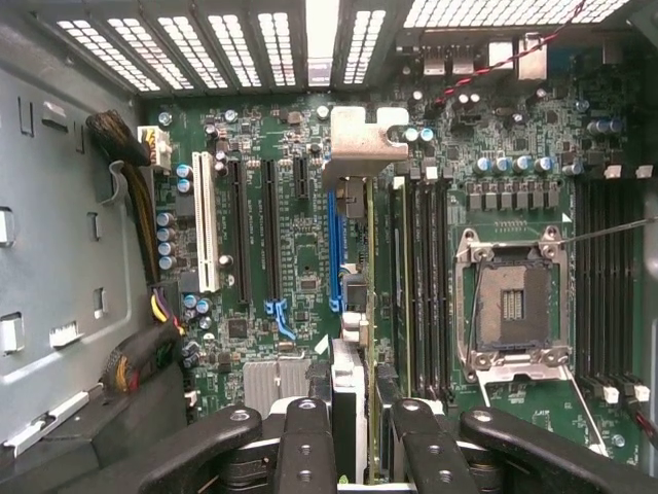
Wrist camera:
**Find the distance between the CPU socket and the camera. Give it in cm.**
approximately 26.7 cm

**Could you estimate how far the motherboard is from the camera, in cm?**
approximately 26.6 cm

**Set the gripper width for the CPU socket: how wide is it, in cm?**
approximately 7.7 cm

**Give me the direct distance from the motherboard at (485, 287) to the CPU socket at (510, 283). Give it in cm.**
approximately 1.7 cm

